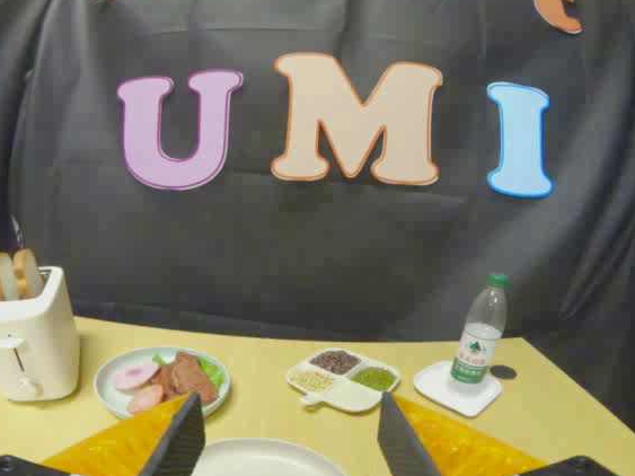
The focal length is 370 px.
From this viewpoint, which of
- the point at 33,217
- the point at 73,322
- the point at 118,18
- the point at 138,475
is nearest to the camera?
the point at 138,475

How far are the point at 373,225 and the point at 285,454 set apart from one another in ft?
1.62

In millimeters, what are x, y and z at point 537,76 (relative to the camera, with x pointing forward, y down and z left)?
(642, -422, -489)

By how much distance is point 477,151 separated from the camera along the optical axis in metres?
0.68

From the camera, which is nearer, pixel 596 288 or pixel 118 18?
pixel 118 18

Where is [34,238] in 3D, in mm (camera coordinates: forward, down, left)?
(705, -13, 682)

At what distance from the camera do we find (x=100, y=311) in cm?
74.3

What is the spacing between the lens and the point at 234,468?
13.05 inches

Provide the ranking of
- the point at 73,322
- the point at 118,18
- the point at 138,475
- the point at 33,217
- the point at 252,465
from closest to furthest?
the point at 138,475 → the point at 252,465 → the point at 73,322 → the point at 118,18 → the point at 33,217

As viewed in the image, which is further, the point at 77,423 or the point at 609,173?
the point at 609,173

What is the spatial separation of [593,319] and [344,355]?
26.55 inches

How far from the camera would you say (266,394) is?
1.676ft

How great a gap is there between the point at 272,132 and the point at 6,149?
0.68m

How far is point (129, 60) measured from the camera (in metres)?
0.63

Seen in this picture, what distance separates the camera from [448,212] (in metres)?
0.71

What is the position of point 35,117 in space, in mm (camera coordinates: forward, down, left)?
(645, -346, 661)

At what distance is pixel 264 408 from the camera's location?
47.3 cm

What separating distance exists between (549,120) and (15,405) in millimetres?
1163

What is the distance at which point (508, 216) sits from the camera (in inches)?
27.89

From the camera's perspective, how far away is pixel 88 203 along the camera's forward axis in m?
0.69

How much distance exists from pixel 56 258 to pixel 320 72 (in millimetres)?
747

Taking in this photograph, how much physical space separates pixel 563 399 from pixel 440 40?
0.82m
